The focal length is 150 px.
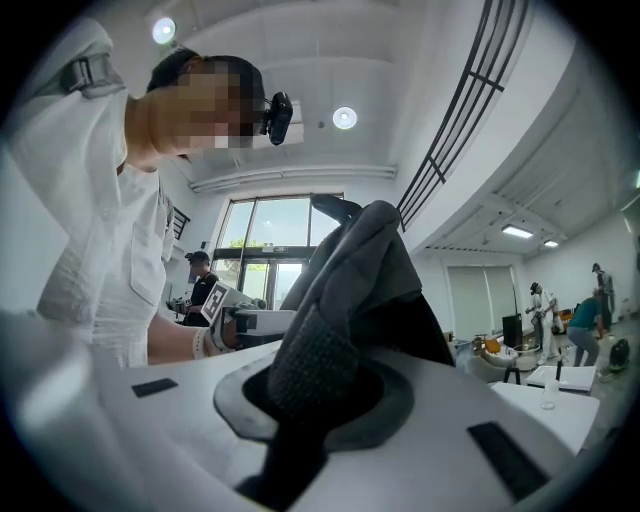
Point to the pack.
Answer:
(344, 299)

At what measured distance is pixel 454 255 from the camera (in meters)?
3.054

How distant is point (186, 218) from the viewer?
11.481ft

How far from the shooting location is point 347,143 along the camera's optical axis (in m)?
3.573

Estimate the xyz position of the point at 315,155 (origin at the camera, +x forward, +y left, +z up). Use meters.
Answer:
(4.003, 0.162, 3.180)

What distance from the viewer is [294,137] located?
122.43 inches

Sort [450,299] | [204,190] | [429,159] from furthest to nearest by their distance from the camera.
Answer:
[204,190] > [450,299] > [429,159]

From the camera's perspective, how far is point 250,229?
12.595 feet

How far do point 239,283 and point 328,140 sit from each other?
4.474 meters

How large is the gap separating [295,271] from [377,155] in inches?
154.44

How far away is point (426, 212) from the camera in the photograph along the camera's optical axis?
83.53 inches

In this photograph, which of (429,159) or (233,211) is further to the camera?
(233,211)

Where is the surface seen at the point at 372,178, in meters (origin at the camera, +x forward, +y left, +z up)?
(3.851, -1.474, 2.341)

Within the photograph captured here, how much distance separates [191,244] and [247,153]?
10.205 feet

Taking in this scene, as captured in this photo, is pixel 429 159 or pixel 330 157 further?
pixel 330 157

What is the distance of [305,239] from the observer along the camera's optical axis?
144.58 inches

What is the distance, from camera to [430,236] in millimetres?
2150

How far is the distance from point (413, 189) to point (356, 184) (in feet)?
5.357
